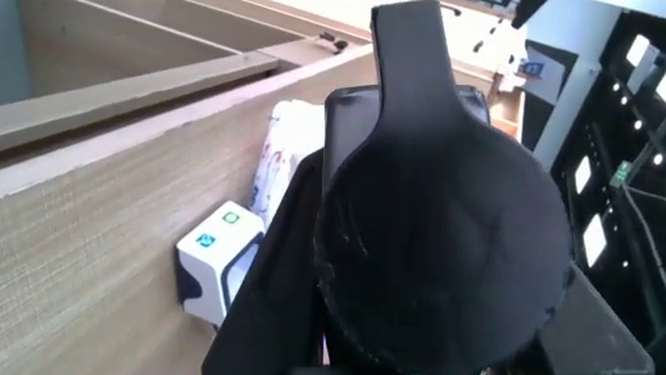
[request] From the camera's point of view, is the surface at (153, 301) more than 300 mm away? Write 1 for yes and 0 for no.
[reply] 1
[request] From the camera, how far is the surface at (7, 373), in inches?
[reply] 12.7 in.
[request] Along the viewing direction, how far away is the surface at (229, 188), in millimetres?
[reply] 511 mm.
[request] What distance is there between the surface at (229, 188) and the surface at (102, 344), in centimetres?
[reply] 20.4 cm.
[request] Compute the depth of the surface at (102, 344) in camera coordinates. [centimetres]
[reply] 41.1 cm.
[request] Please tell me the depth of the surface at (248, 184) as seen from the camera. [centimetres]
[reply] 55.1 cm.
